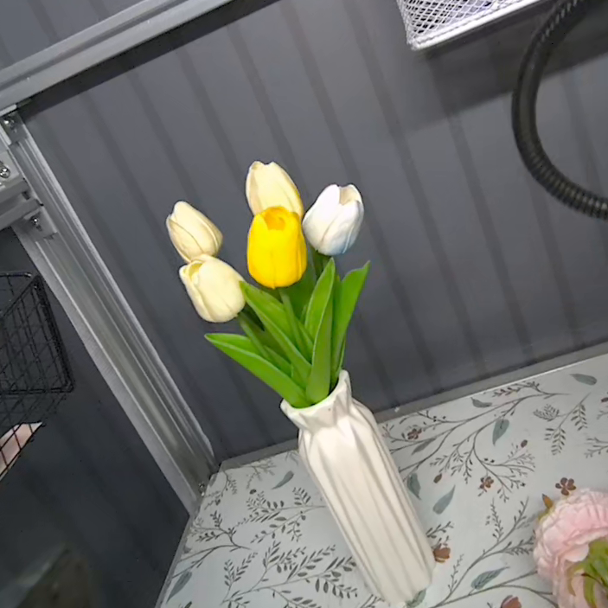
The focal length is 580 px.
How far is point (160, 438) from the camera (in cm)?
69.8
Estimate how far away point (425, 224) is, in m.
0.613
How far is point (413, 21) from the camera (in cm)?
43.4
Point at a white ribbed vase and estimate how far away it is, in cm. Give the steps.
Position in the image: (344, 448)
Opposite edges: (329, 510), (397, 474)
Apparent size = sqrt((397 - 329)^2 + (510 - 474)^2) = 77 px
True size: about 5.5 cm
Depth = focal length * true size / apparent size = 580 * 5.5 / 77 = 41.4 cm
